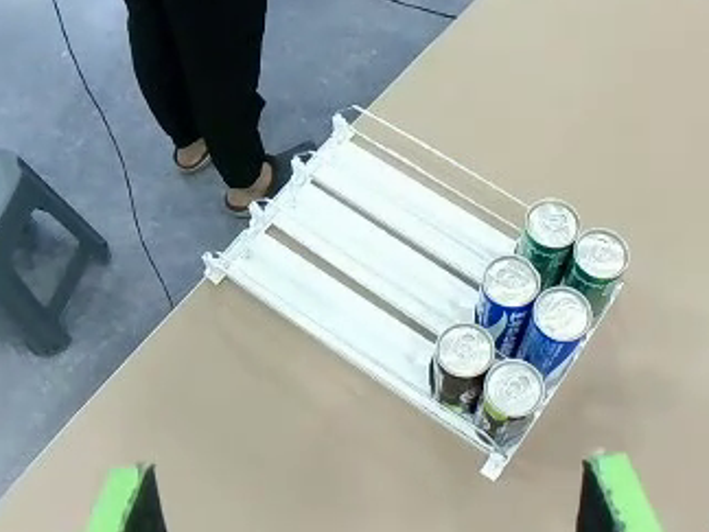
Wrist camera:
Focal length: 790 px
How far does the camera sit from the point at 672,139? roughly 907 millimetres
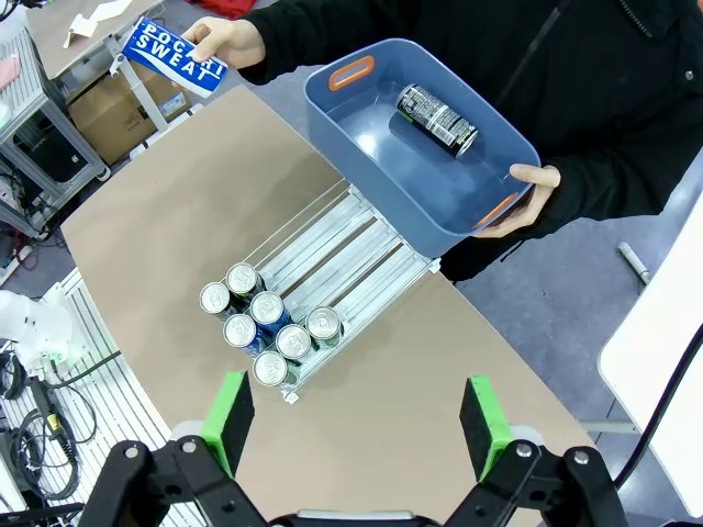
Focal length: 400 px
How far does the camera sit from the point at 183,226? roughly 791 millimetres
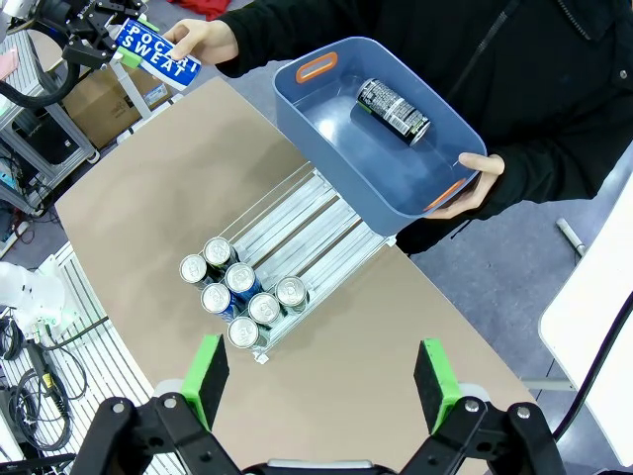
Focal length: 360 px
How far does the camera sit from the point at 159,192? roughly 802 millimetres
